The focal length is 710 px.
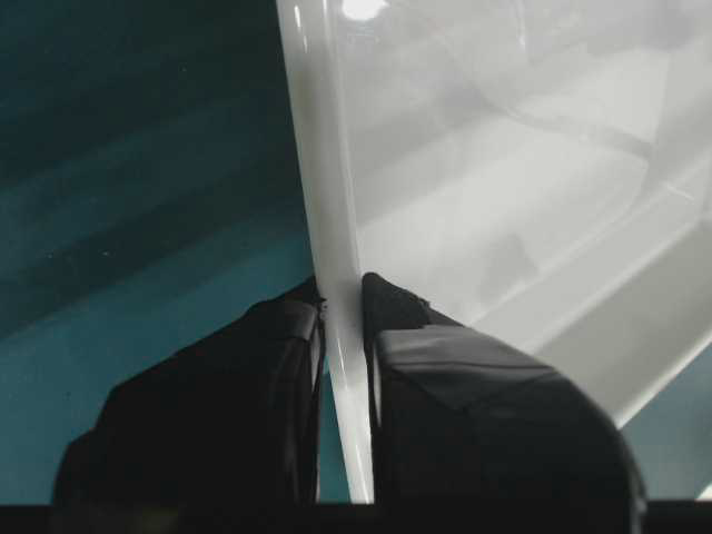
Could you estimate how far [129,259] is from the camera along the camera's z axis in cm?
16.8

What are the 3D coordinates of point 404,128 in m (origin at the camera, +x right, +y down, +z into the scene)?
(0.017, -0.037, 0.198)

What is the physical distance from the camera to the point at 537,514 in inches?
2.90

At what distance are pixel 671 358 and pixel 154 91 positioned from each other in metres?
0.232

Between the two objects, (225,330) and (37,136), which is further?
(37,136)

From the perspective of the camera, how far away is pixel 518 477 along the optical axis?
7.8 centimetres

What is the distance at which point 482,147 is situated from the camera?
0.716 ft

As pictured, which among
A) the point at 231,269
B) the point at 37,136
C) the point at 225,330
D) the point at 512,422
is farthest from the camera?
the point at 231,269

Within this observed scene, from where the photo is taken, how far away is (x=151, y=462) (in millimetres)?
84

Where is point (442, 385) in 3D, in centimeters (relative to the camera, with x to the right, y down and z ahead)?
(1.3, 1.6, 9.5)

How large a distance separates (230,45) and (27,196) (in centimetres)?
5.6

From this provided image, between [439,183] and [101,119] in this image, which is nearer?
[101,119]

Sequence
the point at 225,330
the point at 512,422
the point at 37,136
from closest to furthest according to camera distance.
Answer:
1. the point at 512,422
2. the point at 225,330
3. the point at 37,136

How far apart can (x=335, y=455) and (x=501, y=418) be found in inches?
5.60

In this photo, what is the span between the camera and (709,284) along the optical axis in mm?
309

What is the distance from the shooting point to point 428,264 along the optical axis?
22.6cm

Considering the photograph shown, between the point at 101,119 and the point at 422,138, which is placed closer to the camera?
the point at 101,119

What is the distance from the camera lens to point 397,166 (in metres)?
0.202

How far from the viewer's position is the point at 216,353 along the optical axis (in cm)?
10.6

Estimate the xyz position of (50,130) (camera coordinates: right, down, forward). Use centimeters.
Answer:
(-6.2, -2.8, 14.9)

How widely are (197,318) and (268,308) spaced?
0.175ft

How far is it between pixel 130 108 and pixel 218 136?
0.85 inches

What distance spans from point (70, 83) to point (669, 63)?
212 millimetres
